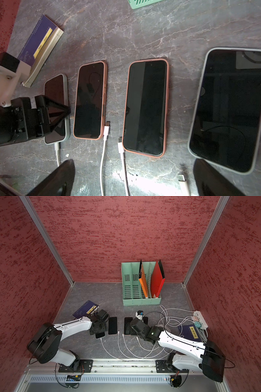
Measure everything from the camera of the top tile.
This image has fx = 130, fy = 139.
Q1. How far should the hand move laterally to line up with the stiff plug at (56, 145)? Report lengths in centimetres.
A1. 17 to the left

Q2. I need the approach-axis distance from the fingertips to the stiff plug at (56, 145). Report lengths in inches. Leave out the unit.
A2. 6

